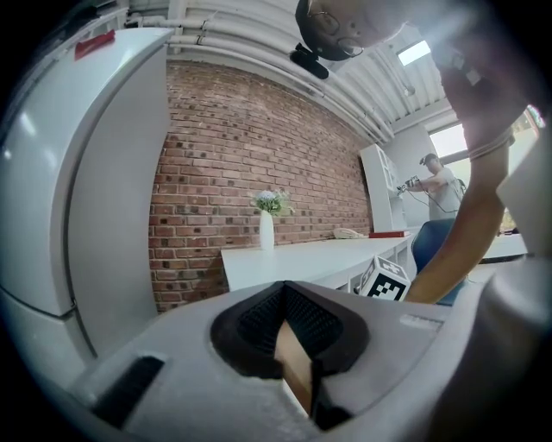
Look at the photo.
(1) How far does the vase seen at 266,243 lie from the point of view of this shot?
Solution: 65.3 centimeters
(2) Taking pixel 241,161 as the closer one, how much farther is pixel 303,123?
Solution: 34.9 centimeters
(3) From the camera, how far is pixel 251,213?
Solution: 82.2 centimeters
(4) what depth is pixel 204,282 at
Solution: 64.4 centimeters
